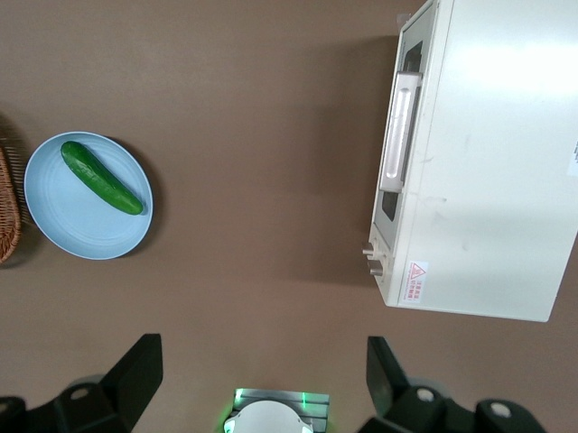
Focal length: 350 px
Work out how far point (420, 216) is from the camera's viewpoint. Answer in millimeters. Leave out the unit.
398
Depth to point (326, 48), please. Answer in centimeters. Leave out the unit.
54.4
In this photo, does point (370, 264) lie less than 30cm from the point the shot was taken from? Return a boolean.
false
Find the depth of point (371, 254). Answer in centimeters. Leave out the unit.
53.2
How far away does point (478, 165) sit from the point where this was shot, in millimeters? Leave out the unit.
379
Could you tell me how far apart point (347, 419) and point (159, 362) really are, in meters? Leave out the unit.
0.723
